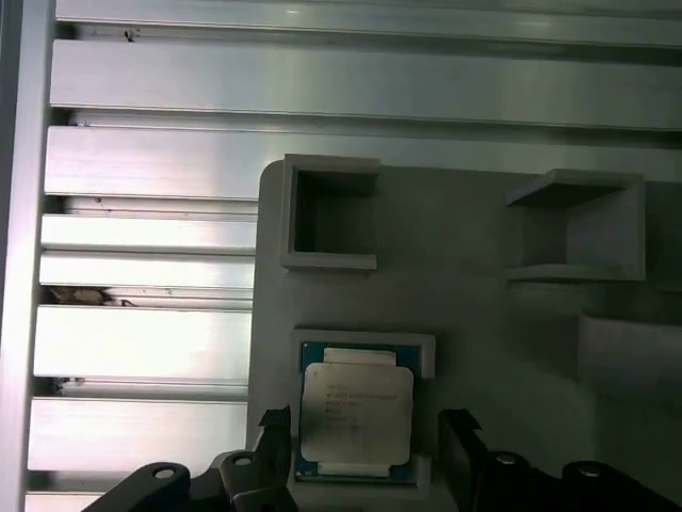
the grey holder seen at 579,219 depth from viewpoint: 17.4 centimeters
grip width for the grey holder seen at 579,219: 4.9 centimeters
